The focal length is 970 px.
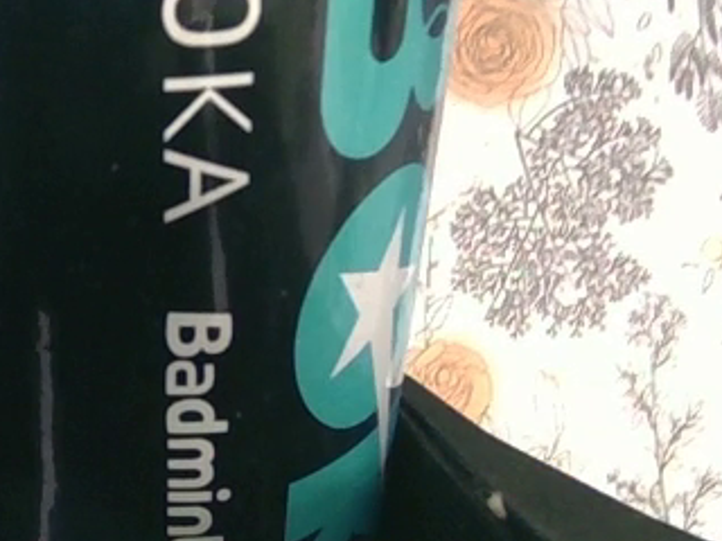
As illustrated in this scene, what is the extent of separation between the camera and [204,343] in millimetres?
83

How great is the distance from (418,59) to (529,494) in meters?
0.043

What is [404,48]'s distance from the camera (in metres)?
0.080

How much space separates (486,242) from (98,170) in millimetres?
239

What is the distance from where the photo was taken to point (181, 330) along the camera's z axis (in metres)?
0.081

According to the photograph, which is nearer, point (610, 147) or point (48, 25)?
point (48, 25)

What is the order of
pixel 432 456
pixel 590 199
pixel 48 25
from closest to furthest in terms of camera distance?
pixel 48 25 < pixel 432 456 < pixel 590 199

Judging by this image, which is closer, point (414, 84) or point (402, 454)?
point (414, 84)

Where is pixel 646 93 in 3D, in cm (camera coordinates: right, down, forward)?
(8.4, -5.4, 31.5)

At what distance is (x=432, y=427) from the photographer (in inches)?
4.60

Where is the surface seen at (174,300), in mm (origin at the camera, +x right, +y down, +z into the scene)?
(-16, 3, 80)

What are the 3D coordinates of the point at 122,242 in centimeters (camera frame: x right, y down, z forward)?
(-1.9, -0.2, 7.6)

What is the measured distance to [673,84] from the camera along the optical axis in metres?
0.316

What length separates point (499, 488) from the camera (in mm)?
99

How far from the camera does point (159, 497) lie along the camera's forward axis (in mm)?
91

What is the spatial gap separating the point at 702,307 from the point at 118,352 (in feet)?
0.860

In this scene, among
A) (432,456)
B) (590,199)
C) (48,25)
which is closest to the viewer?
(48,25)

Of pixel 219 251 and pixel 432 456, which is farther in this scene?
pixel 432 456

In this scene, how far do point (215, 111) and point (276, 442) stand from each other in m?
0.035

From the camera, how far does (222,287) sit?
0.264ft

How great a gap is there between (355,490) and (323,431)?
0.047 feet

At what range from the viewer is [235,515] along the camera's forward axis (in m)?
0.096

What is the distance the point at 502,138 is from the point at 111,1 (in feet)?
0.816
